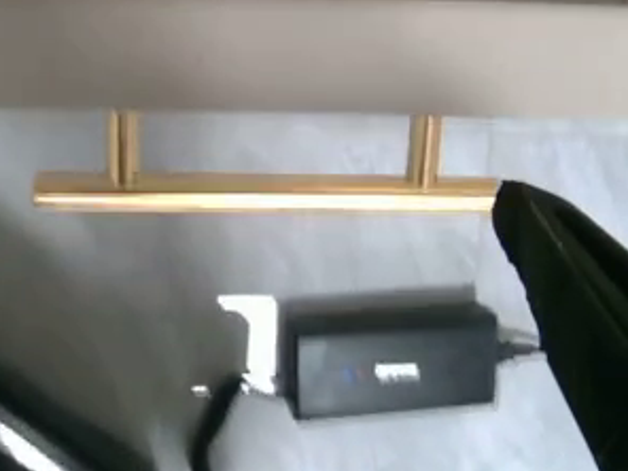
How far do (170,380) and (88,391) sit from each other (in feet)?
0.269

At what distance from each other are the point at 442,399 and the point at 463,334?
0.073 metres

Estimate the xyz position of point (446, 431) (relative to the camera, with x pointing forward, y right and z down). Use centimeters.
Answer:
(77.7, 13.6, 20.7)

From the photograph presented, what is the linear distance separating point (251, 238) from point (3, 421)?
0.952 ft

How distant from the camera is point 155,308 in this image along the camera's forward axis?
25.51 inches

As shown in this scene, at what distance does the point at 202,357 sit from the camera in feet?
2.226

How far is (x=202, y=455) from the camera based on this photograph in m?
0.714

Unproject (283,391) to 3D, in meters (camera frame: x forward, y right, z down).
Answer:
(0.710, -0.033, 0.156)

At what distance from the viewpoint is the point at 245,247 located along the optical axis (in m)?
0.649

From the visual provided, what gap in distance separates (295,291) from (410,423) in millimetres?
204

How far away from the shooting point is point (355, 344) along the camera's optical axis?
0.694 meters

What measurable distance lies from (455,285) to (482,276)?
0.093 feet

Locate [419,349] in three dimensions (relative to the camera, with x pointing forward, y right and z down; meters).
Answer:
(0.713, 0.099, 0.110)

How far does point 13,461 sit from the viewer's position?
41.7 centimetres

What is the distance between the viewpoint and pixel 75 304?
0.626 metres

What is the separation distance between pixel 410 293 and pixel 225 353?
0.624 ft

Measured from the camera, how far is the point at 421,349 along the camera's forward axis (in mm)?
713

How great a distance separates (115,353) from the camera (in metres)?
0.654
